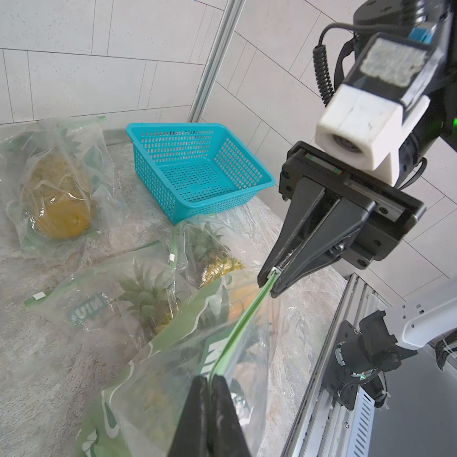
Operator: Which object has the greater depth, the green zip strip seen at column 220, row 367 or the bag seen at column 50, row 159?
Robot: bag
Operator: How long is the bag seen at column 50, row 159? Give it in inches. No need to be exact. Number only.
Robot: 10
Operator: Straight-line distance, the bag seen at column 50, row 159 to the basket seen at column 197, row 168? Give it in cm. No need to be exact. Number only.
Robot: 44
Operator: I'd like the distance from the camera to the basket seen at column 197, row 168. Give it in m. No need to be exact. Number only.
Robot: 0.78
